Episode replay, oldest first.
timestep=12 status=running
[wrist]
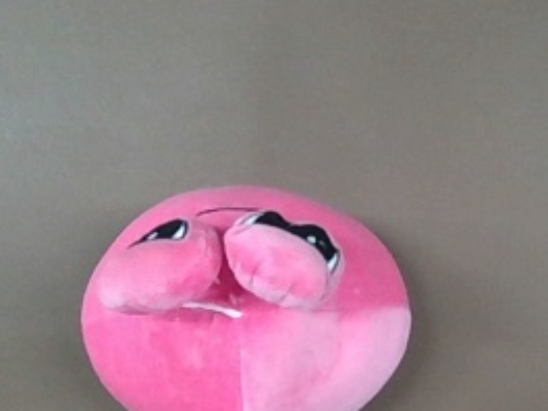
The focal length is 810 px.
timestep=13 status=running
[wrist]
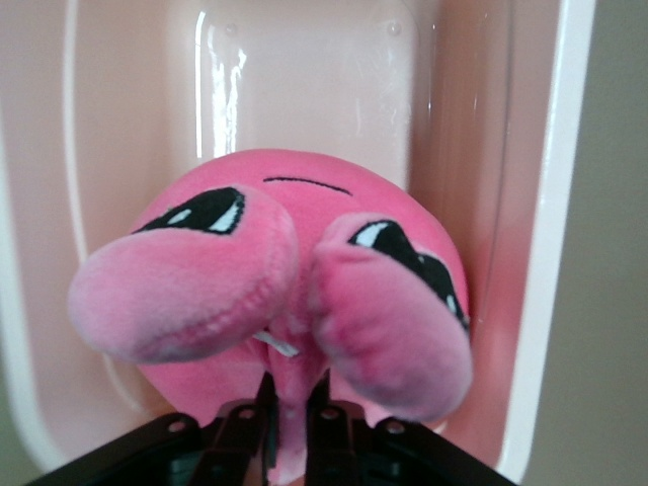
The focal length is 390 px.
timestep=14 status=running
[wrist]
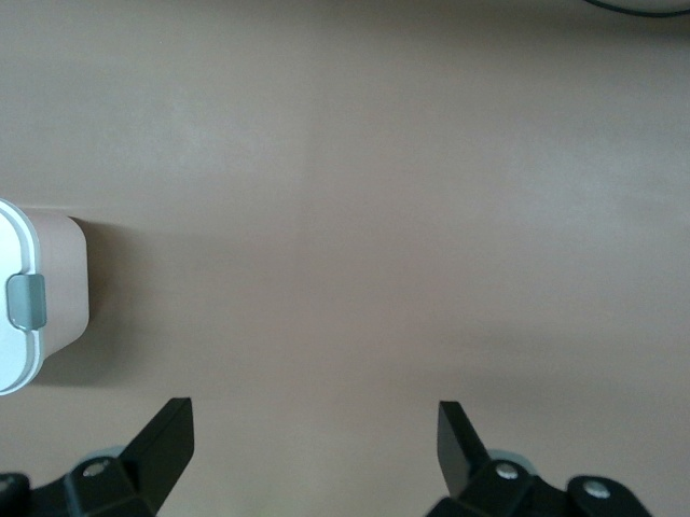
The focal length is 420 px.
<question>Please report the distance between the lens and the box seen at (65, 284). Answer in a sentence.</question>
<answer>The camera is 0.550 m from the box seen at (65, 284).</answer>
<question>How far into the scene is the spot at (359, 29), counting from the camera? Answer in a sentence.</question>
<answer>The camera is 0.578 m from the spot at (359, 29).</answer>
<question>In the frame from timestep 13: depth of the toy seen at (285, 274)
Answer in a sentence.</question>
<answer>The camera is 0.112 m from the toy seen at (285, 274).</answer>
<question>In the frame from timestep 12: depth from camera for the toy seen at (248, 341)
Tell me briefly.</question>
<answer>0.400 m.</answer>
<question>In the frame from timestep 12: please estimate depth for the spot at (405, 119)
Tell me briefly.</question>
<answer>Close to 0.529 m.</answer>
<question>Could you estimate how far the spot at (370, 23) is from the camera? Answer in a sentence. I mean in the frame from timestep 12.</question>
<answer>The spot at (370, 23) sits about 0.533 m away.</answer>
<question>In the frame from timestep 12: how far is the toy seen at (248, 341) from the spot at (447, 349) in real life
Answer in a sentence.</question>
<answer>I'd say 0.179 m.</answer>
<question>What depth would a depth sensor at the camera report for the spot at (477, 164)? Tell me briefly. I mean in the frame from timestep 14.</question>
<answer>Somewhere near 0.597 m.</answer>
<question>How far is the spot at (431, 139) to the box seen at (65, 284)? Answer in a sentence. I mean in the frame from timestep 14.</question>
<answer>My estimate is 0.538 m.</answer>
